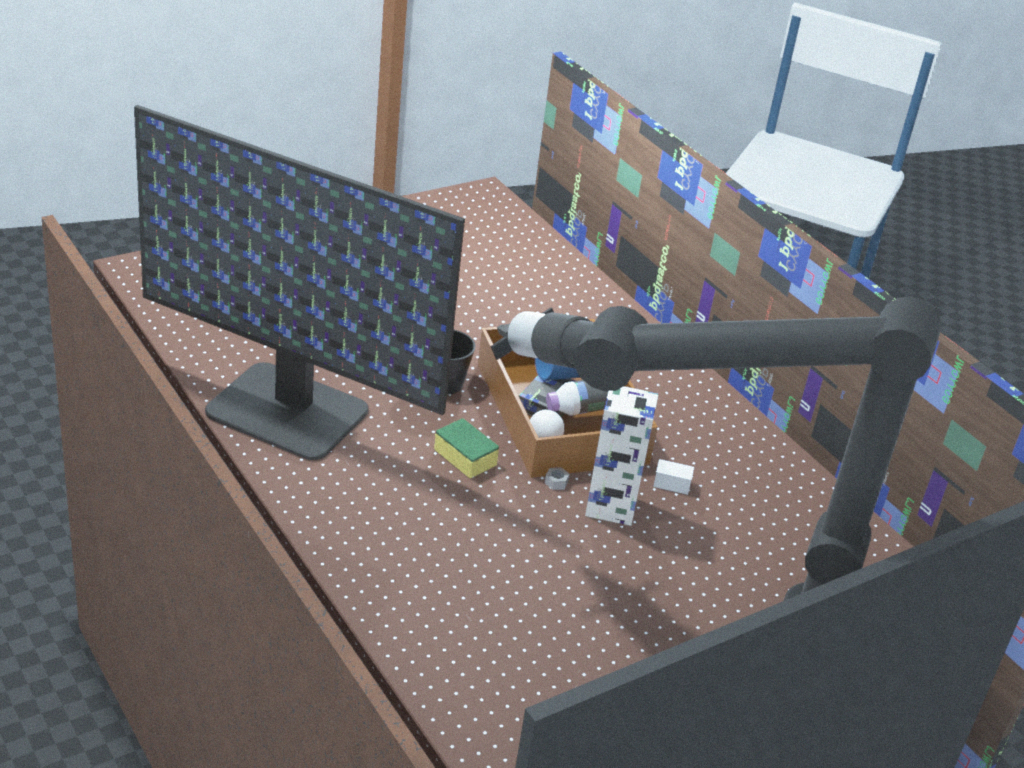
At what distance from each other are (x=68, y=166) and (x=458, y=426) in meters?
2.43

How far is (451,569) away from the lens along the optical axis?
2.13 metres

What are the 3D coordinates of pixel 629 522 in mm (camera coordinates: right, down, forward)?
(177, 208, 2246)

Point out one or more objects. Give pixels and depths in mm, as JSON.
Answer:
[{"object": "monitor", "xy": [297, 279], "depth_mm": 2219}, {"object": "block", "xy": [673, 477], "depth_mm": 2310}]

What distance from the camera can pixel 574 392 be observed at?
2377 millimetres

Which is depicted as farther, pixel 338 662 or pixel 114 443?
pixel 114 443

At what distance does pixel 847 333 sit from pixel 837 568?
1.206ft

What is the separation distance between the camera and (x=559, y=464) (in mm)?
2315

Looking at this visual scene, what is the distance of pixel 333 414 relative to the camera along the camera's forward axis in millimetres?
2372

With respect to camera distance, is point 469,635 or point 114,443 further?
point 114,443

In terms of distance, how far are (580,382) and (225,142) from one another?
0.67 meters

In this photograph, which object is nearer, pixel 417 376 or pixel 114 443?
pixel 417 376

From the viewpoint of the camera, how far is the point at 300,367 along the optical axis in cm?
232.5

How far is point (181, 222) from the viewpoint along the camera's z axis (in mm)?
2266

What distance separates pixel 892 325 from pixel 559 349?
410 mm

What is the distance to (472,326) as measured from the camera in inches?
103.49

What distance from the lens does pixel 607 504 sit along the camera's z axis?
223.5 cm

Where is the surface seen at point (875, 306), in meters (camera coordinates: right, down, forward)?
(0.580, -0.124, 2.386)
